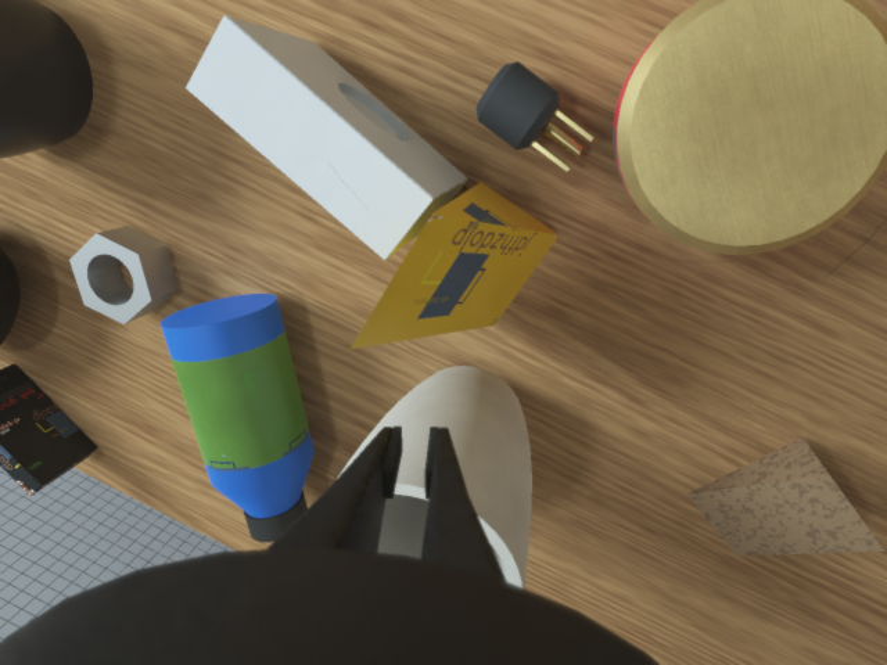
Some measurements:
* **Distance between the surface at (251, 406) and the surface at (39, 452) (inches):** 5.9
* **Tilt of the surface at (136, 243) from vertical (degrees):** 0
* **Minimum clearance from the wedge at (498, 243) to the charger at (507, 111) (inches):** 0.8
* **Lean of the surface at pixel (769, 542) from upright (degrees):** 62
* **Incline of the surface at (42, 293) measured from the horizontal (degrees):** 0
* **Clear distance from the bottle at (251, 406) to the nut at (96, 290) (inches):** 0.6
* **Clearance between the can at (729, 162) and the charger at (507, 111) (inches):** 0.3
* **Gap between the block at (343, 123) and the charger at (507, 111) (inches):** 0.9
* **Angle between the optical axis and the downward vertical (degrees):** 23
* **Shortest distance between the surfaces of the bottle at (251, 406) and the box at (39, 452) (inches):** 3.8
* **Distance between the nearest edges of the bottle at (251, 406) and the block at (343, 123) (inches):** 2.6
